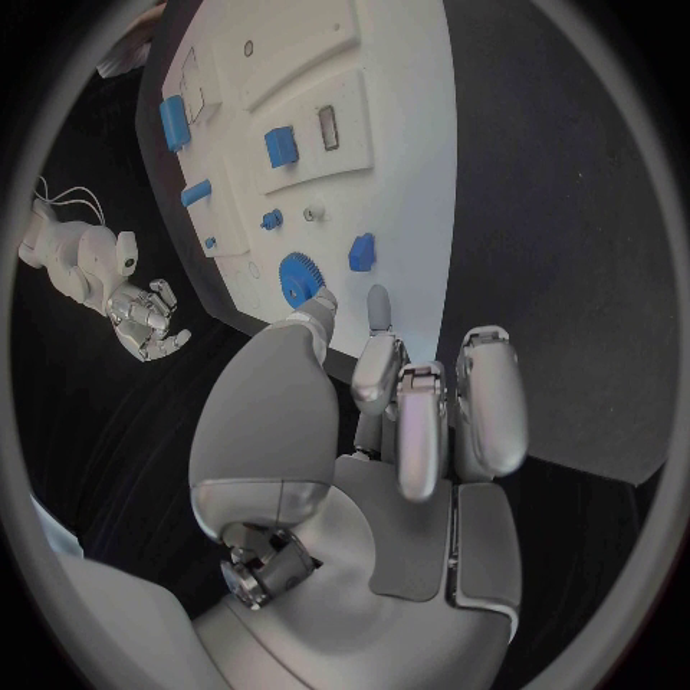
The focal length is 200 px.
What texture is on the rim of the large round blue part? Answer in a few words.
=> Evenly spaced teeth
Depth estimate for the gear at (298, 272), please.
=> 203 mm
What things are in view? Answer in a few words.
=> Robot hands, white board, blue parts, dark table
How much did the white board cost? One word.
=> Unknown
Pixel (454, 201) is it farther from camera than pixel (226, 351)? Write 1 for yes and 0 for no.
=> 0
